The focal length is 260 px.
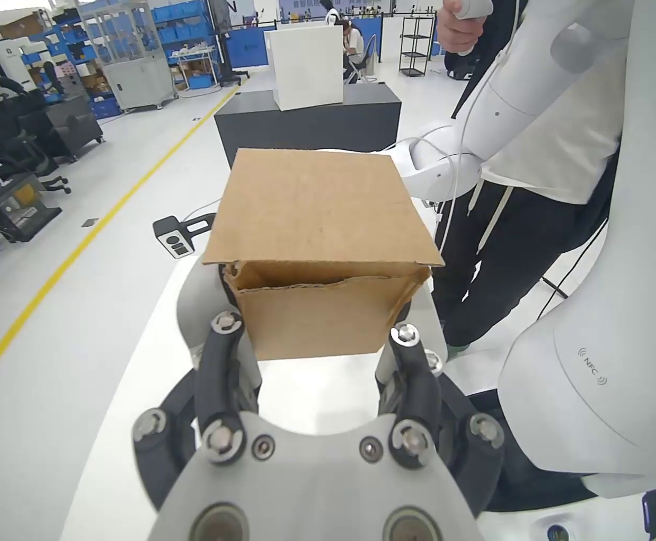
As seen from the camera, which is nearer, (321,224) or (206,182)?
(321,224)

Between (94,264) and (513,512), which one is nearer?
(513,512)

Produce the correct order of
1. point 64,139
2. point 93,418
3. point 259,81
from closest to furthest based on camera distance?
point 93,418 → point 64,139 → point 259,81

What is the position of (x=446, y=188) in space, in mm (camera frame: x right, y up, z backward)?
(198, 136, -424)

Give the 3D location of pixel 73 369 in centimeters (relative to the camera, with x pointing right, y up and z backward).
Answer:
(-131.2, -51.1, -116.8)

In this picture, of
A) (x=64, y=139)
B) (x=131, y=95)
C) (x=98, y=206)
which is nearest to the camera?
(x=98, y=206)

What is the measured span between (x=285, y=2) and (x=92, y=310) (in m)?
7.619

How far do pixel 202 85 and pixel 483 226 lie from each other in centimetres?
727.9

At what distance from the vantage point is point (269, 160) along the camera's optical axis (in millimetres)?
131

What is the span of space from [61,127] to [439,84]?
6.123m

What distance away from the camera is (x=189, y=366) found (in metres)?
0.505

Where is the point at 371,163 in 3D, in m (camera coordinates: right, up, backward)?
(0.024, 0.058, -0.137)

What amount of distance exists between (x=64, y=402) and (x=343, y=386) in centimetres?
147.0

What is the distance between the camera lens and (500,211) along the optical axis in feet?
2.104

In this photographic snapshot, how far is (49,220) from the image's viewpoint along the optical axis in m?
2.091

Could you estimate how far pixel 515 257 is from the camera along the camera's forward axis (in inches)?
26.31

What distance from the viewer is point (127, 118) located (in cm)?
436.2

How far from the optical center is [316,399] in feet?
1.503

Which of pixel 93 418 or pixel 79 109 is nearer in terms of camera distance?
pixel 93 418

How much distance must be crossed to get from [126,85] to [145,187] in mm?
3853

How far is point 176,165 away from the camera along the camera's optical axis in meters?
2.756

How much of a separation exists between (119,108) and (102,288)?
17.786 feet

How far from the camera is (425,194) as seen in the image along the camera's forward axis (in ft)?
1.426
